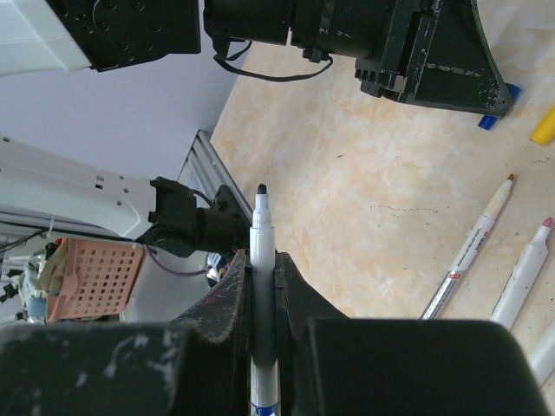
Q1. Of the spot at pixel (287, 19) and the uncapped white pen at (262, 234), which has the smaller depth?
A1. uncapped white pen at (262, 234)

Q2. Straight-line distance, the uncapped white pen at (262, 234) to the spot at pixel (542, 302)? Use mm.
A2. 198

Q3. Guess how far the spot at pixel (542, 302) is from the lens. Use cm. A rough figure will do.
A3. 21

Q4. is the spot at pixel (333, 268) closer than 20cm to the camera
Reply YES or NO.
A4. NO

